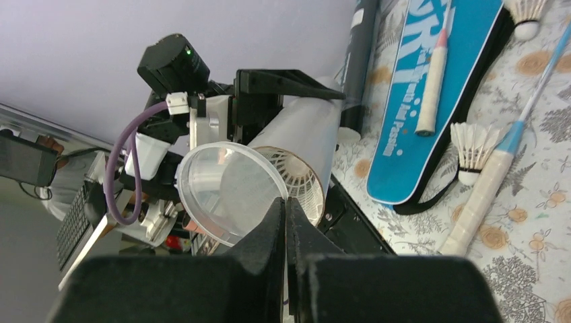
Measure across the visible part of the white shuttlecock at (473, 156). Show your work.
True span ≈ 8.5 cm
Edges: (468, 185), (479, 124)
Apparent span = √((479 − 468)² + (185 − 124)²) = 62 px
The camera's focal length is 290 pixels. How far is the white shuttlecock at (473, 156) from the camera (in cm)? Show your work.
Depth = focal length × true span ÷ apparent span = 290 × 8.5 ÷ 62 = 39.8 cm
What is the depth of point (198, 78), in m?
0.35
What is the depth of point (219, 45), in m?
0.72
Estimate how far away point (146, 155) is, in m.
0.50
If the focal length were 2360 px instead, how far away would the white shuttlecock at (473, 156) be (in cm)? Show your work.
Depth = focal length × true span ÷ apparent span = 2360 × 8.5 ÷ 62 = 323.5 cm
